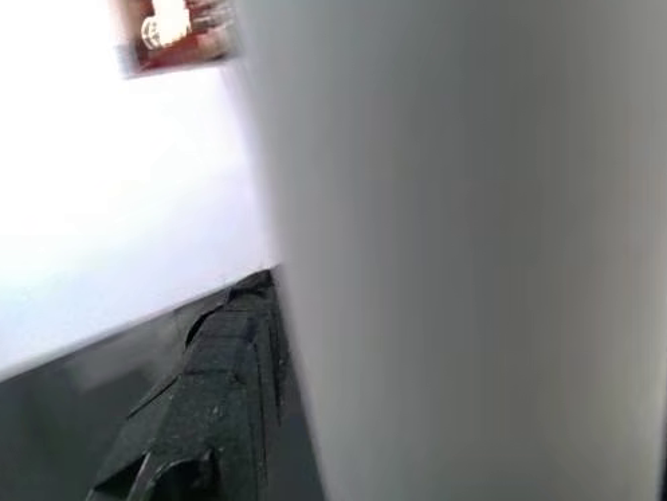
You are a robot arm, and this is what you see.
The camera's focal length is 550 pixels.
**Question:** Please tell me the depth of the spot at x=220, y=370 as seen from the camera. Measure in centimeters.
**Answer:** 7.0 cm

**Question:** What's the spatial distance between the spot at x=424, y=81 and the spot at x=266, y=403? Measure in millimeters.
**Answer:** 53 mm

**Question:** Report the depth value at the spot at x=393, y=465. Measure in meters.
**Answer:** 0.061 m

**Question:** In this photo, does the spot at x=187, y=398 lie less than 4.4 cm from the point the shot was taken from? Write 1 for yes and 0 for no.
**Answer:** 0

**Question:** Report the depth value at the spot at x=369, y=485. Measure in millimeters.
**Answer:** 64 mm

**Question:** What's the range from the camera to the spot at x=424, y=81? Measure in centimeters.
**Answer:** 4.5 cm

